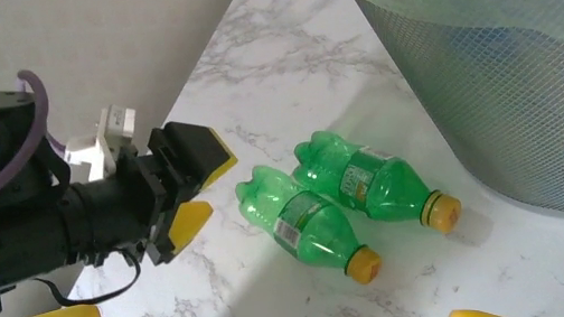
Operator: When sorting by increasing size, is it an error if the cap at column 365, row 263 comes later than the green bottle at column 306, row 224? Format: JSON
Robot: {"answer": "yes"}
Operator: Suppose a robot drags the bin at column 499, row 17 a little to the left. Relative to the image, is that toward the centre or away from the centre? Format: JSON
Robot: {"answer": "toward the centre"}
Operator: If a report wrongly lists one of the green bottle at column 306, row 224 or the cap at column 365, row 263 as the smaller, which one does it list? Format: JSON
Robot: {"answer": "the green bottle"}
